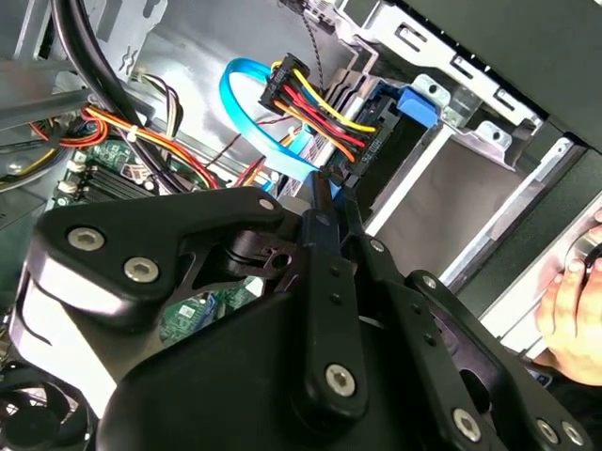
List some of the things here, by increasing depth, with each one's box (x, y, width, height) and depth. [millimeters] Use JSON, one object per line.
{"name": "black power connector", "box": [260, 54, 50, 62], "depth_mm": 154}
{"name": "black cable", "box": [51, 0, 135, 193], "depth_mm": 167}
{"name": "orange wire bundle", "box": [84, 106, 134, 83], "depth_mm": 206}
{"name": "orange wire bundle", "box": [233, 156, 33, 31], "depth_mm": 253}
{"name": "orange wire bundle", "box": [29, 113, 80, 35], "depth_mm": 263}
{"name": "black cooling fan", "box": [0, 362, 92, 89], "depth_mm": 300}

